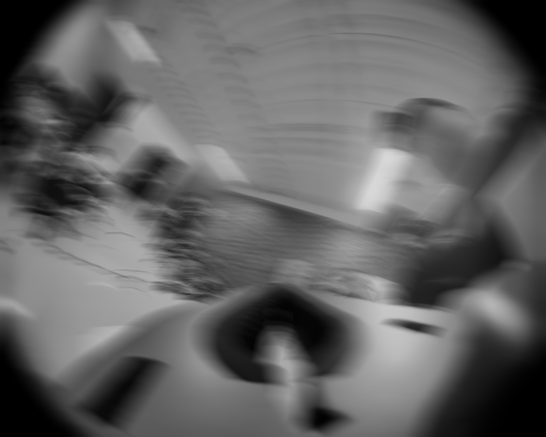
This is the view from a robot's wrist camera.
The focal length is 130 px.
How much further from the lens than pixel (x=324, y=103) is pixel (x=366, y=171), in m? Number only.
0.54
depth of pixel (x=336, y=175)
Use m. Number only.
1.90
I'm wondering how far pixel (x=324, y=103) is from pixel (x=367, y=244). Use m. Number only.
2.43
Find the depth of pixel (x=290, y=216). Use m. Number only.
3.02
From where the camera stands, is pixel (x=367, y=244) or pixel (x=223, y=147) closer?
pixel (x=367, y=244)
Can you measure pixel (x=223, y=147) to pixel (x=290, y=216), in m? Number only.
2.40
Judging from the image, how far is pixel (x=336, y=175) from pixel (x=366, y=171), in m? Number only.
0.49
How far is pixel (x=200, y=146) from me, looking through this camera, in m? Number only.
2.87
